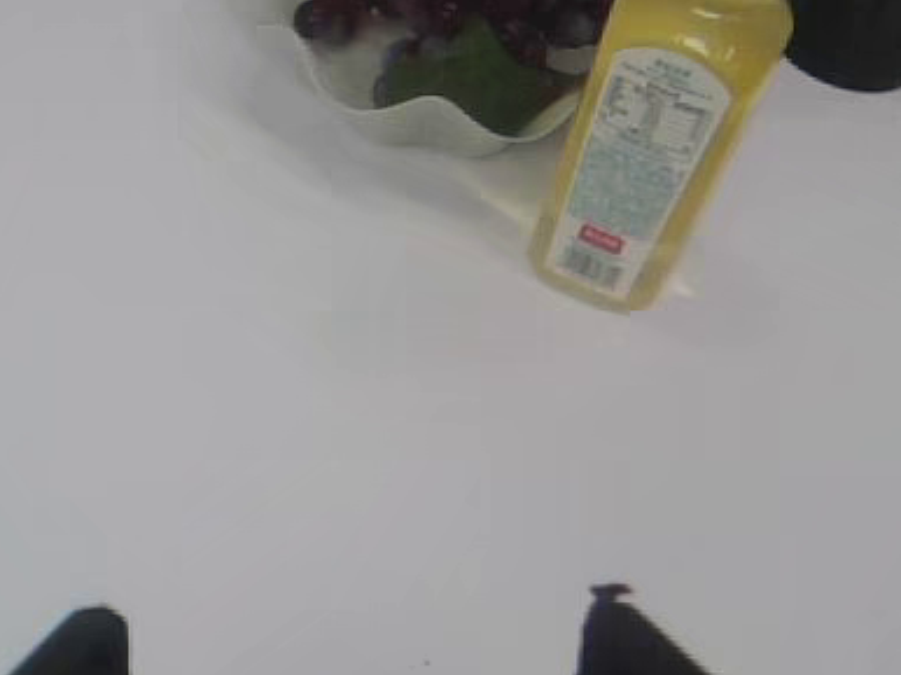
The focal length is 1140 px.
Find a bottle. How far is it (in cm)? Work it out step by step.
Location: (701, 24)
Edges: (606, 36), (754, 100)
Span in the image = √((754 - 606)² + (100 - 36)²) = 161 px
True span ≈ 5.5 cm
Distance = focal length · true span / span in the image = 1140 · 5.5 / 161 = 38.9 cm
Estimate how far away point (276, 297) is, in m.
0.471
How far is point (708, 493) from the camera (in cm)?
43.6
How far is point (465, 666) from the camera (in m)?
0.385
